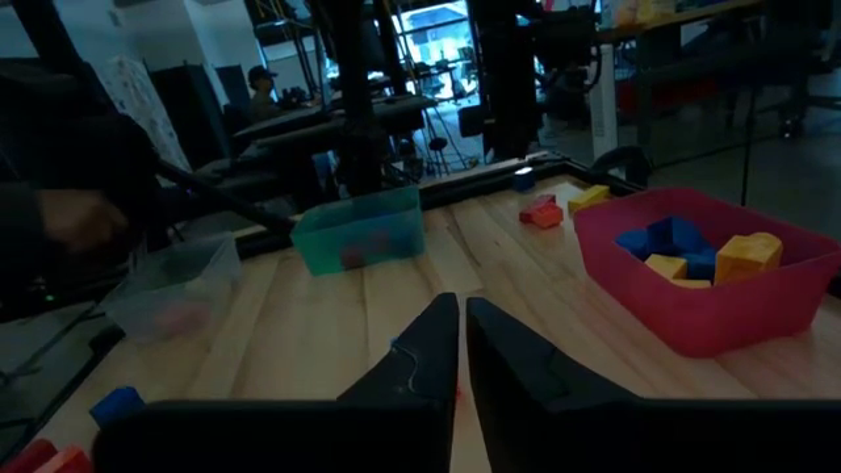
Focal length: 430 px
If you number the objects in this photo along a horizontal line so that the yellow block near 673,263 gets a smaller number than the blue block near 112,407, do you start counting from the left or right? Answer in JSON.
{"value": "right"}
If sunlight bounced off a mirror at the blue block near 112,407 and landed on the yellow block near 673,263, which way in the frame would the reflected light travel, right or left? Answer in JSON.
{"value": "right"}
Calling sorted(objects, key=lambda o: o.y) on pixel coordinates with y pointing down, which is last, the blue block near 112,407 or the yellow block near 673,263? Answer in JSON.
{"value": "the blue block"}
